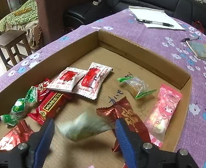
the pen @ 155,23 camera depth ... 39 centimetres.
the long red bar @ 50,106 camera depth ... 15 centimetres.
the pink cartoon-printed packet @ 163,111 camera depth ... 16 centimetres.
